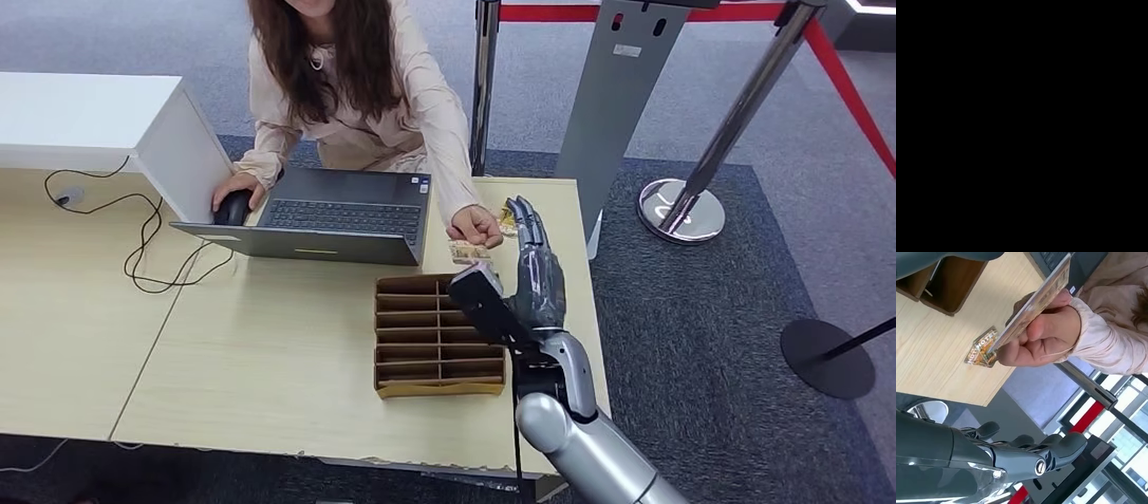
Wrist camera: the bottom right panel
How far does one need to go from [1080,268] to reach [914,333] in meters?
0.374

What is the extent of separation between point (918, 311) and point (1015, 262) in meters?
0.188

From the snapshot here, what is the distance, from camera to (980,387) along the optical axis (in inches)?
21.77

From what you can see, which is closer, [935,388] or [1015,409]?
[935,388]

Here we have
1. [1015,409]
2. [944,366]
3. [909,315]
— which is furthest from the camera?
[1015,409]

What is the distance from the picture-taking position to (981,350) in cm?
47.7

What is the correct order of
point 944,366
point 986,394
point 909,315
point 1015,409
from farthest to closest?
point 1015,409 > point 986,394 > point 944,366 > point 909,315

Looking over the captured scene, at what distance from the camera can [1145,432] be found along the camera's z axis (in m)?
2.794

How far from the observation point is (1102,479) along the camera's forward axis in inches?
109.97

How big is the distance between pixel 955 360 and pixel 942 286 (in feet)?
0.736

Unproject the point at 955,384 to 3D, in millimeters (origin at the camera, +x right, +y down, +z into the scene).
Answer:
(-145, 14, 490)

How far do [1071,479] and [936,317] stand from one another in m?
0.715

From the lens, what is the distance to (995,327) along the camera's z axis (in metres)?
0.464

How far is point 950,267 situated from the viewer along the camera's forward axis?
0.236 m

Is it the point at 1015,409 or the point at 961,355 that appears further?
the point at 1015,409

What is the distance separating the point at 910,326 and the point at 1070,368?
0.845m

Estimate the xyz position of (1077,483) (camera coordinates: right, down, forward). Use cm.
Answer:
(19.7, 37.1, 78.8)

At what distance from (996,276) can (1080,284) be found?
0.763ft

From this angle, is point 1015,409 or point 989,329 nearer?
point 989,329

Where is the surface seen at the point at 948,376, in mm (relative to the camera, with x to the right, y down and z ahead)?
(-150, -3, 463)

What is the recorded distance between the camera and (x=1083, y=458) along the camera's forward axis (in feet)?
2.760

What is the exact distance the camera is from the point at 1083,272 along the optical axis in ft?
1.683

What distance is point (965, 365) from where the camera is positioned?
473 millimetres
